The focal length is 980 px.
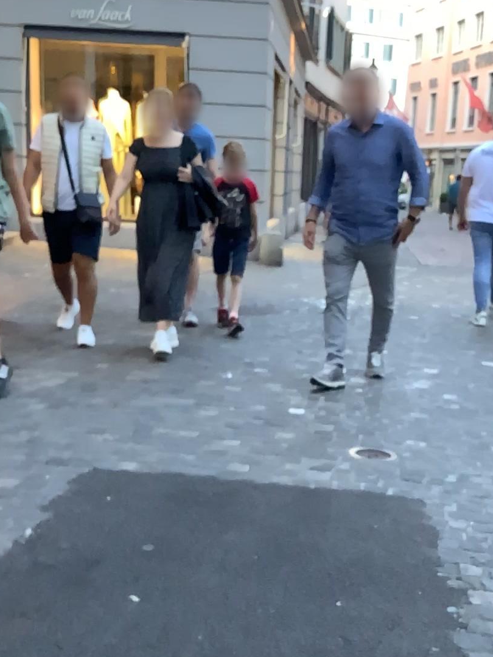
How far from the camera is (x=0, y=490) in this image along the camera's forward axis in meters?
3.51

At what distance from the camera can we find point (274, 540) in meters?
3.11

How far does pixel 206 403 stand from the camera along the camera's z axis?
487 cm

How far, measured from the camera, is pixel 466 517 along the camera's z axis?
3.42 metres

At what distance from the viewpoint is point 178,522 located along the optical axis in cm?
325

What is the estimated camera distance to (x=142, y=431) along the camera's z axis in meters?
4.35

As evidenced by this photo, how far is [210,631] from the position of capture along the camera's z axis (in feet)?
8.08

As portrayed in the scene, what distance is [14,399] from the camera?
485 cm

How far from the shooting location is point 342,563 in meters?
2.95

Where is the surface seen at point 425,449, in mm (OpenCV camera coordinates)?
(784, 531, 4242)
